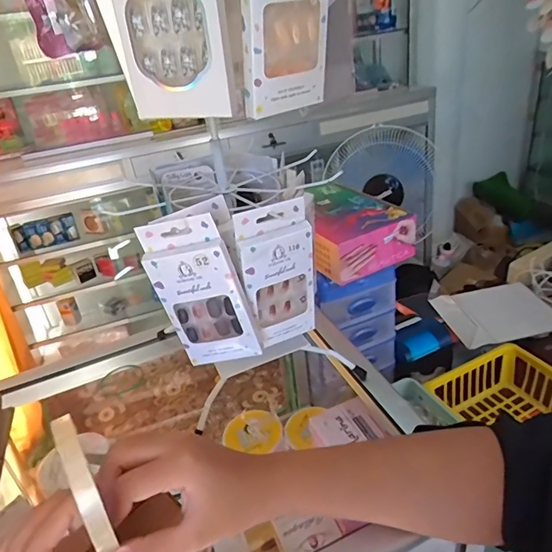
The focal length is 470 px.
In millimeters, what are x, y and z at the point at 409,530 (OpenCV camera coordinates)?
(102, 196, 361)

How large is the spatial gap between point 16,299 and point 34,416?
1.775 ft

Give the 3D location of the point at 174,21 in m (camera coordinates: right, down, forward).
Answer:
(-0.064, -0.159, 0.290)

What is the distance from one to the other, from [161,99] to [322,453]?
11.65 inches

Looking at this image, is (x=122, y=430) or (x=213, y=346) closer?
(x=213, y=346)

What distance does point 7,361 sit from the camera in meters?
1.58

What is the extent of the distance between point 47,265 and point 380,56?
1.74 meters

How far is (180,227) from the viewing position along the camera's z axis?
1.215 feet

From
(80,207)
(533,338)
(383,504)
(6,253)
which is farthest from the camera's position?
(6,253)

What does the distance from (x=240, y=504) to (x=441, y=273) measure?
182.5 cm

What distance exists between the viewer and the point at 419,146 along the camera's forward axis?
1.41 m

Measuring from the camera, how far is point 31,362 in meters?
1.78

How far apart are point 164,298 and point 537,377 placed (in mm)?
634

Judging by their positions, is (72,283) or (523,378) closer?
(523,378)

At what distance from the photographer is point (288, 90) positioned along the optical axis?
34.5cm

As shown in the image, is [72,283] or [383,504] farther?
[72,283]

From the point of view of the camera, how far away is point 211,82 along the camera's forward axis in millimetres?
301

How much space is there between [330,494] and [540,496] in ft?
0.51

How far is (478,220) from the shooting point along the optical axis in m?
2.58

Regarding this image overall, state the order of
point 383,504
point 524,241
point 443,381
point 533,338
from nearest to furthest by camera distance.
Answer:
1. point 383,504
2. point 443,381
3. point 533,338
4. point 524,241

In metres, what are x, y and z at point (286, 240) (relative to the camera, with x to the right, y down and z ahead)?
(0.009, -0.031, 0.403)

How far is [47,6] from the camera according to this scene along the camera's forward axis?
0.35 metres

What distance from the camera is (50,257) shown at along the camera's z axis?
1819mm
